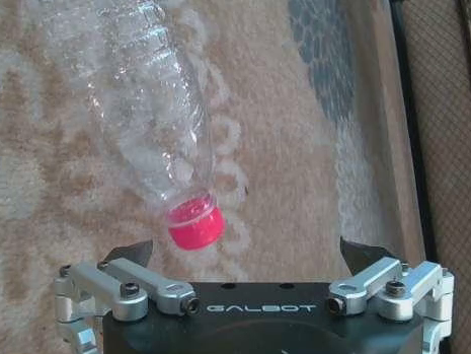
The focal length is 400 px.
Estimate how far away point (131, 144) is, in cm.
19.9
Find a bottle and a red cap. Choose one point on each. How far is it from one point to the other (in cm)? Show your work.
Bottle: at (166, 166), depth ~ 20.3 cm
Red cap: at (195, 224), depth ~ 21.0 cm
Difference in the image plane ~ 3.4 cm
Depth difference = 21.0 - 20.3 = 0.7 cm
Total distance = sqrt(difference in the image plane**2 + depth difference**2) = sqrt(3.4**2 + 0.7**2) = 3.5 cm
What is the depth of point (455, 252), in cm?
149.9
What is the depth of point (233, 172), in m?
0.34
